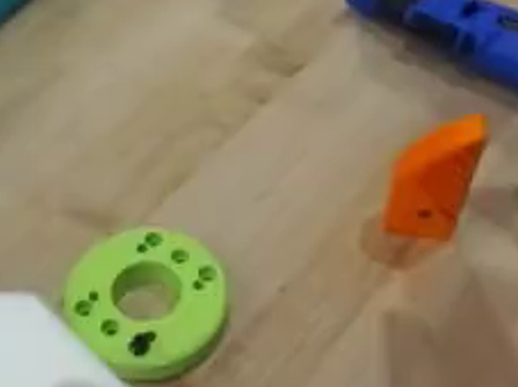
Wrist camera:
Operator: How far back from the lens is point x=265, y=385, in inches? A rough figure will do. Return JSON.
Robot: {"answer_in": 17}
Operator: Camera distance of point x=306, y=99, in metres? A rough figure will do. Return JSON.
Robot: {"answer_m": 0.57}
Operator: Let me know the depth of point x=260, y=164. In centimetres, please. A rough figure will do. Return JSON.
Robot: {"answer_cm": 53}
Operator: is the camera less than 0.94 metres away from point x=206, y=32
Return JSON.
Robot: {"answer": true}
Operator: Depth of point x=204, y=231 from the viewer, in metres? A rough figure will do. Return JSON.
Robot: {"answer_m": 0.50}
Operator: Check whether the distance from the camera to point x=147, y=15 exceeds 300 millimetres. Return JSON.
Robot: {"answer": true}
